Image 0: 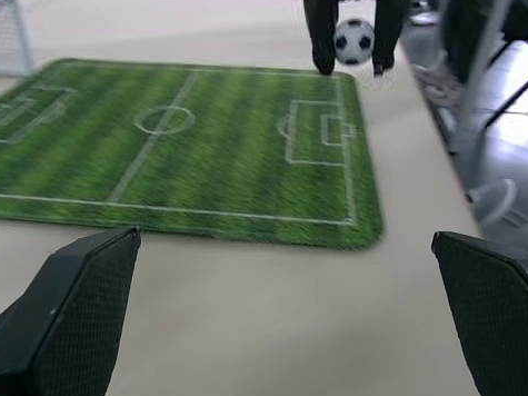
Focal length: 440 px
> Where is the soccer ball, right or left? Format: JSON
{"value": "right"}
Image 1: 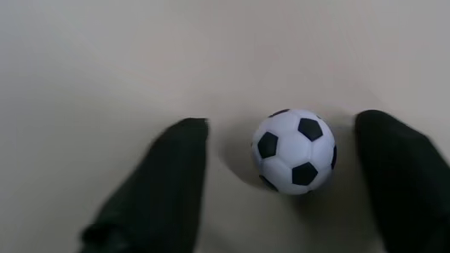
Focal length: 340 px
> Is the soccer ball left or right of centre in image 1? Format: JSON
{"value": "right"}
